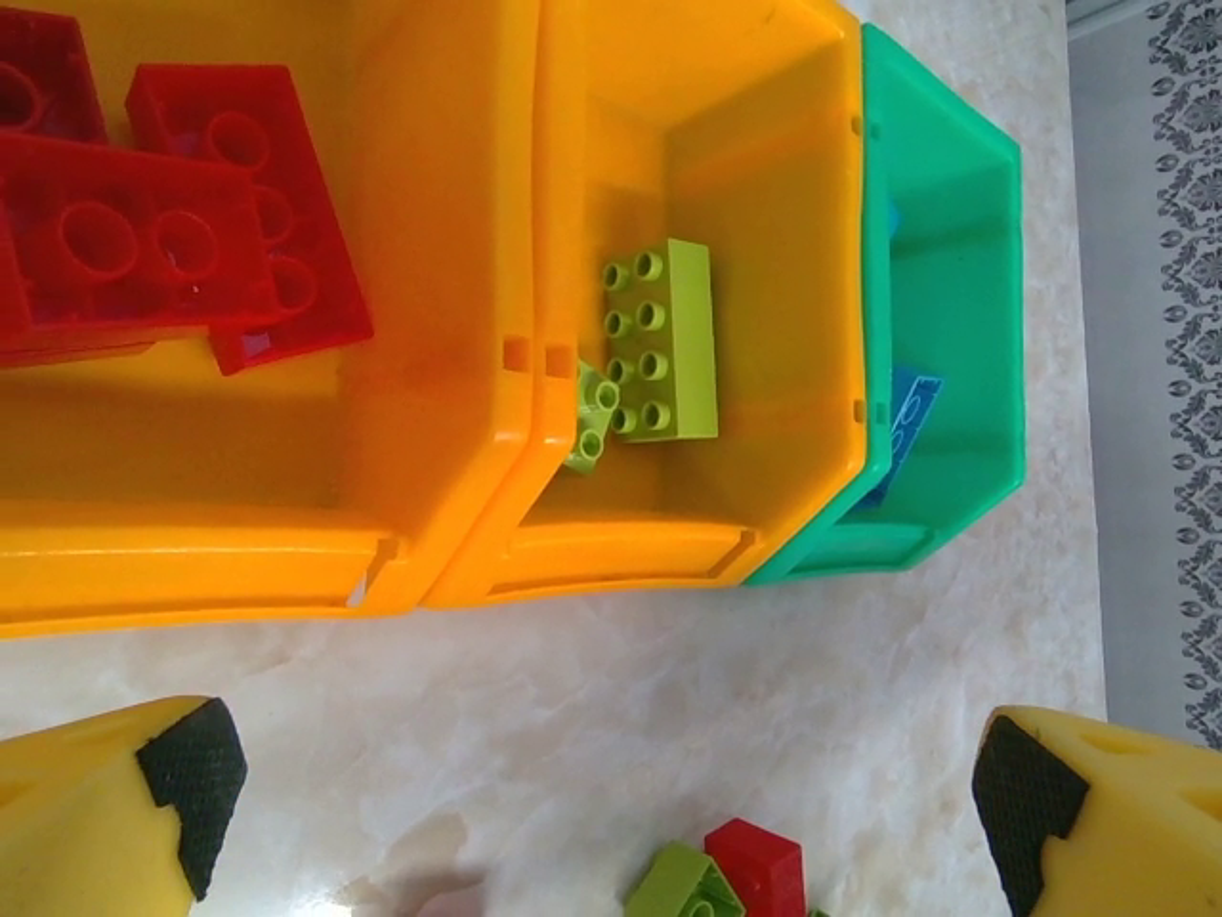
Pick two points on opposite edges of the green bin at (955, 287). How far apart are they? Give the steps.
True size ≈ 18.3 cm
Edge pixels: (876, 570), (974, 110)
Size in the image = √((974 - 876)² + (570 - 110)²) = 470 px
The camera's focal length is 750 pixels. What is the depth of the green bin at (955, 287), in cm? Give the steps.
Distance from the camera = focal length × true size / size in the image = 750 × 18.3 / 470 = 29.2 cm
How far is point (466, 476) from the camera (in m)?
0.150
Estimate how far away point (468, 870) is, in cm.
22.4
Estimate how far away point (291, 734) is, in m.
0.193
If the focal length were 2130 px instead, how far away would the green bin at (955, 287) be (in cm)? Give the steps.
Distance from the camera = focal length × true size / size in the image = 2130 × 18.3 / 470 = 82.9 cm
